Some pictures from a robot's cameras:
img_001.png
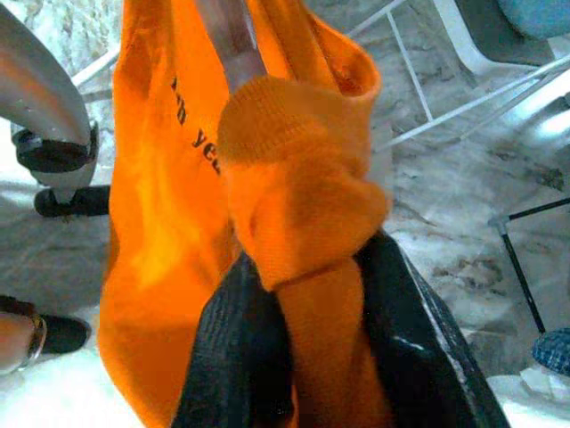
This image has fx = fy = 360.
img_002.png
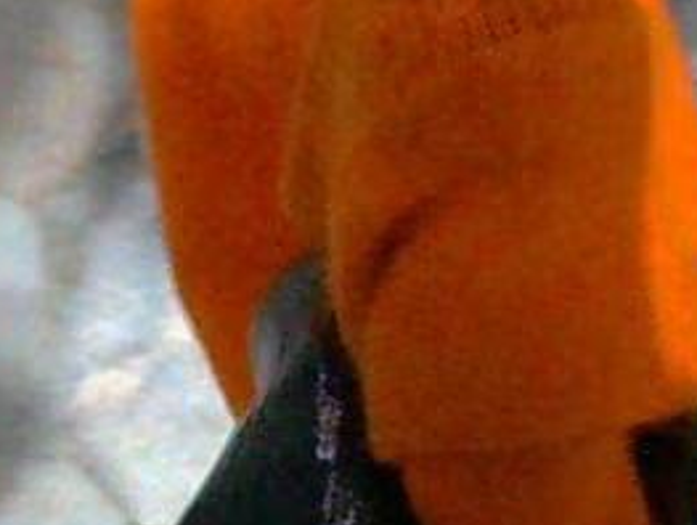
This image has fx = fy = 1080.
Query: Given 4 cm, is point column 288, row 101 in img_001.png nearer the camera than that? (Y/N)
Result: N
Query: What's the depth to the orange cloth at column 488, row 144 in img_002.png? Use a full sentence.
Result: The orange cloth at column 488, row 144 in img_002.png lies at roughly 6.0 cm from the camera.
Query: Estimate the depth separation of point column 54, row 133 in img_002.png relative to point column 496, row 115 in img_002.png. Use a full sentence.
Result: Relative to point column 496, row 115 in img_002.png, point column 54, row 133 in img_002.png is further back by 82.5 cm.
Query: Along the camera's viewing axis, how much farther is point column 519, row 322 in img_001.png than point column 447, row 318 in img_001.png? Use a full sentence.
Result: Seen from the camera, point column 519, row 322 in img_001.png lies further off than point column 447, row 318 in img_001.png by about 105.0 cm.
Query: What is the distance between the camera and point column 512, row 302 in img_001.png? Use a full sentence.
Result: The estimated depth of point column 512, row 302 in img_001.png from the camera is 112.6 cm.
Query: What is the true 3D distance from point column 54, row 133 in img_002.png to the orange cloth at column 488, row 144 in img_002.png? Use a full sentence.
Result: The estimated distance from the orange cloth at column 488, row 144 in img_002.png to point column 54, row 133 in img_002.png is 86.7 cm.
